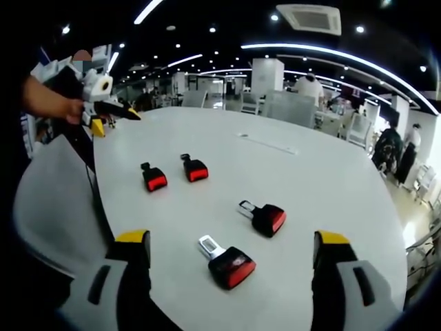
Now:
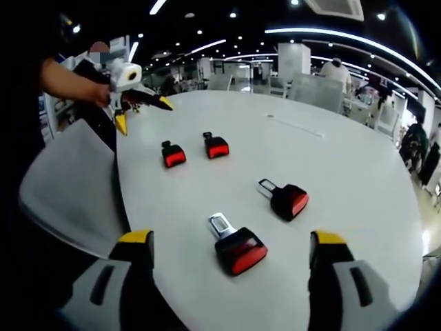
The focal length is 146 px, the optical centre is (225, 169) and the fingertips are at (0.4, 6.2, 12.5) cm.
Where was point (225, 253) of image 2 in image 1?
[219, 270]
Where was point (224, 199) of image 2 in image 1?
[208, 222]
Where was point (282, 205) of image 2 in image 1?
[263, 224]
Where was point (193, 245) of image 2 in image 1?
[186, 265]
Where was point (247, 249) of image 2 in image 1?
[238, 264]
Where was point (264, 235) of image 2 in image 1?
[250, 252]
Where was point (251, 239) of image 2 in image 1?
[241, 256]
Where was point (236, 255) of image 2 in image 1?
[229, 271]
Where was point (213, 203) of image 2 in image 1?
[198, 226]
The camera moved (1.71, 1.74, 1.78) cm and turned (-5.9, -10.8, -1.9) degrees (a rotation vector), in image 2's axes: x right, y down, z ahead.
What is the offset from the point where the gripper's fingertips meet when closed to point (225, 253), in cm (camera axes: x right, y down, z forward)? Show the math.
Same point in image 1: (219, 270)
Lens distortion: too large to triangulate
Estimated depth ≈ 13.6 cm
Right of the camera ≈ 0.0 cm
Down from the camera ≈ 8.9 cm
Offset = (right, down, depth) − fingertips = (0.0, 8.9, 13.6) − (0.4, 6.2, 12.5) = (-0.4, 2.7, 1.1) cm
Between the fingers? no
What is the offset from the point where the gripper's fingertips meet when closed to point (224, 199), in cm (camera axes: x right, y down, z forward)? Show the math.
Same point in image 1: (208, 222)
Lens distortion: too large to triangulate
Estimated depth ≈ 23.7 cm
Right of the camera = (x − centre x) × depth / focal length = (224 − 225) × 23.7 / 146 = -0.2 cm
Down from the camera = (y − centre y) × depth / focal length = (199 − 169) × 23.7 / 146 = 4.9 cm
Offset = (right, down, depth) − fingertips = (-0.2, 4.9, 23.7) − (0.4, 6.2, 12.5) = (-0.6, -1.3, 11.2) cm
Between the fingers? no
